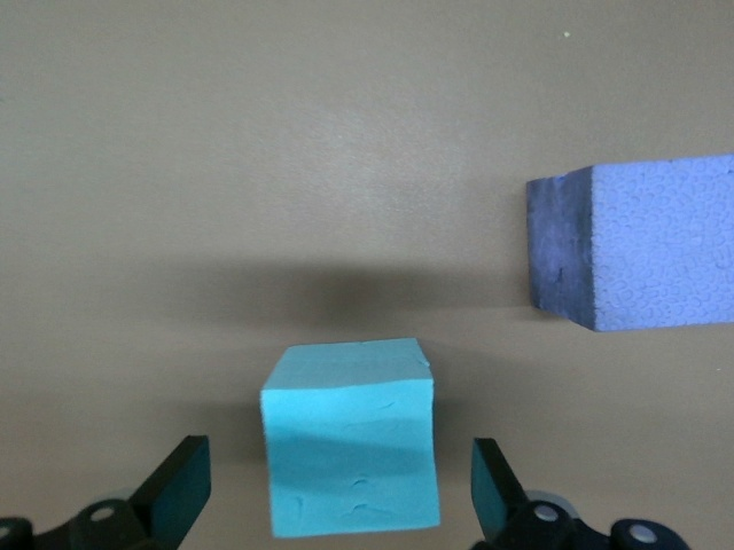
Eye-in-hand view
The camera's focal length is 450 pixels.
deeper of the point at [548, 337] and the point at [170, 517]:
The point at [548, 337]
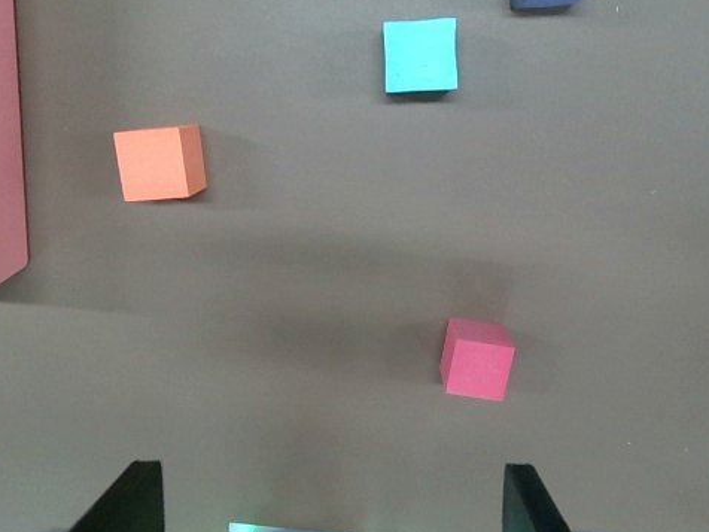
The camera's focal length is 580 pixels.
deeper of the point at [11, 172] and the point at [432, 33]:
The point at [11, 172]
